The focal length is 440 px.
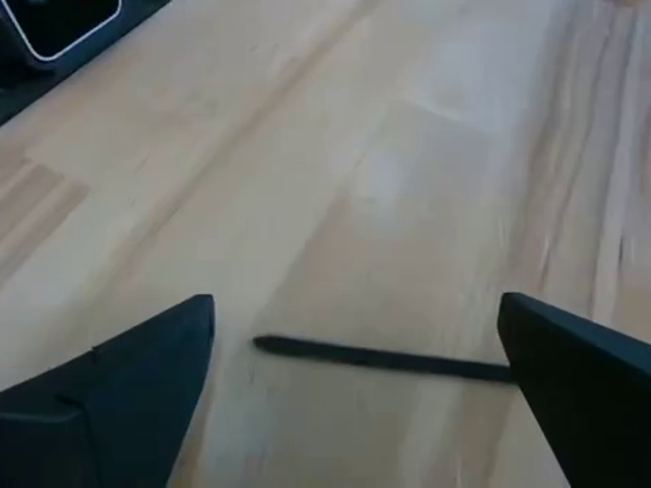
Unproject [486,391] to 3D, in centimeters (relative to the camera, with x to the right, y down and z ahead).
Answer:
(4.3, 4.0, 11.6)

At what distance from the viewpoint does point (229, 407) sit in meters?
0.109

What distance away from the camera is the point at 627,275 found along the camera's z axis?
139 millimetres

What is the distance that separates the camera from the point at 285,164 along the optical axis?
153 mm

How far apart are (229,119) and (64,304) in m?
0.084

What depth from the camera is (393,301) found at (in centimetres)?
12.8

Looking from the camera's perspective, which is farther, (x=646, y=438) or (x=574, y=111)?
(x=574, y=111)

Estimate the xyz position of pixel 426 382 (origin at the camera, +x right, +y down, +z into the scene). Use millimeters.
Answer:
(27, 37, 116)

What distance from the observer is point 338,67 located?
0.605ft

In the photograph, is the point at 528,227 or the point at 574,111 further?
the point at 574,111

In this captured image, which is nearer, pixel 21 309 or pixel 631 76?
pixel 21 309

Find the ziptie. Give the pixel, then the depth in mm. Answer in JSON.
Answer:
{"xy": [380, 358], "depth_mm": 118}

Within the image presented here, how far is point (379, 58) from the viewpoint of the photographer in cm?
19.0

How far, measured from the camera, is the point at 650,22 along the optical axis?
226 mm

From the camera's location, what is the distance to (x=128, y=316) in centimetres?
12.0

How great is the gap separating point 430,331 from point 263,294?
0.049 metres

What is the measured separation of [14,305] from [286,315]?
0.074 metres

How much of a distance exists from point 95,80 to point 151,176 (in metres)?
0.056
